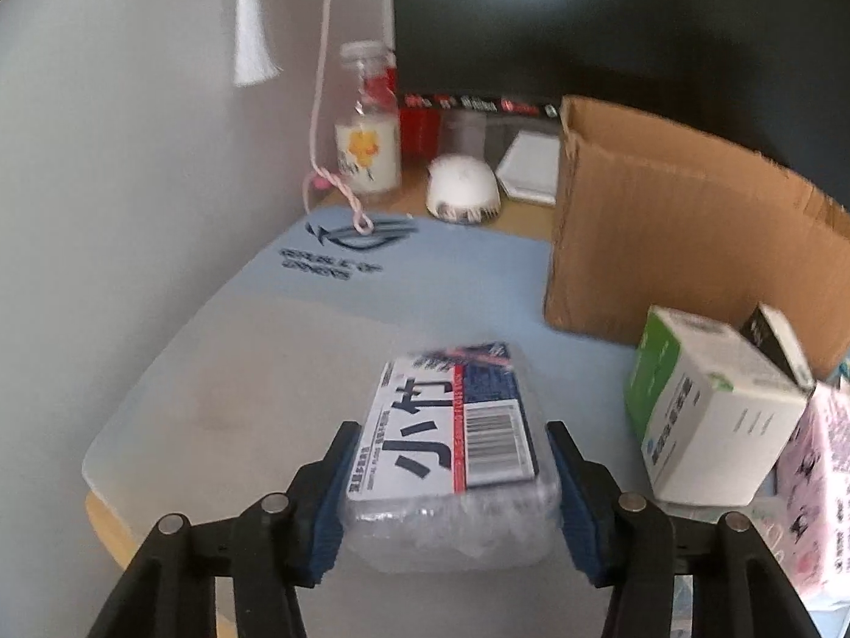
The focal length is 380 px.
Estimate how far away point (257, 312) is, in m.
0.21
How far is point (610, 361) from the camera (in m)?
0.19
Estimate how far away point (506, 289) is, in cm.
23.1
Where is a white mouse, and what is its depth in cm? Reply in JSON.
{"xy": [463, 191], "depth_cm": 29.1}
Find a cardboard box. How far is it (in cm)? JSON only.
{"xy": [673, 216], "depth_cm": 13.4}
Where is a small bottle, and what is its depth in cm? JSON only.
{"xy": [368, 130], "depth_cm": 26.8}
